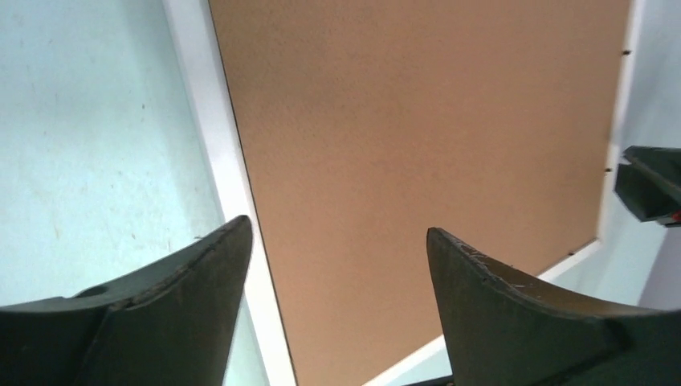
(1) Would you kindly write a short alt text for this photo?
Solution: Two dark gripper fingers reach over a flat brown panel with white edges.
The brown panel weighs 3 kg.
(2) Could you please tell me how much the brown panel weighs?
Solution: The brown panel weighs 3 kg.
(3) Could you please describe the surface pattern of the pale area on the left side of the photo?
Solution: Small, faint speckles
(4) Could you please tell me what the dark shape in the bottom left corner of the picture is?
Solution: A gripper finger
(5) Estimate depth: point (x=572, y=96). (Unit: cm)
Solution: 34.5 centimeters.
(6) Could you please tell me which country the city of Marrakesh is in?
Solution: Marrakesh is in Morocco.
